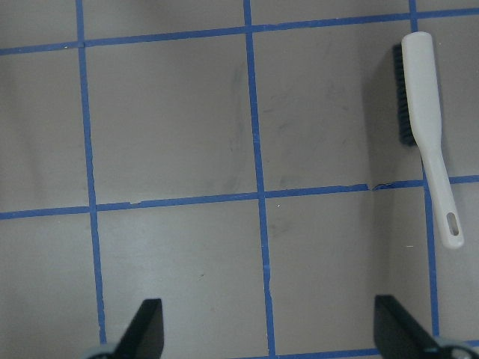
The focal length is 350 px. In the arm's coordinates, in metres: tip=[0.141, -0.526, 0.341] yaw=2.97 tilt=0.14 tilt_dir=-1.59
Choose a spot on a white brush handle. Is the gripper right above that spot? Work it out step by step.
White brush handle: at (418, 48)
Spot straight below the gripper: (256, 230)
Offset right in the image ≈ 0.216 m
Offset up in the image ≈ 0.240 m
Image right, in the arm's axes = (cos(yaw), sin(yaw)) = (cos(2.97), sin(2.97)) = (-0.985, 0.171)
Image up, in the arm's axes = (-sin(yaw), cos(yaw)) = (-0.171, -0.985)
Move = offset right * image right + offset up * image up = 0.216 * (-0.985, 0.171) + 0.240 * (-0.171, -0.985) = (-0.254, -0.199) m
Goal = tip + move = (0.141, -0.526) + (-0.254, -0.199) = (-0.113, -0.725) m
Distance to move = sqrt((-0.254)^2 + (-0.199)^2) = 0.323 m
Lined up (within 0.02 m)? 0.323 >= 0.02, so no
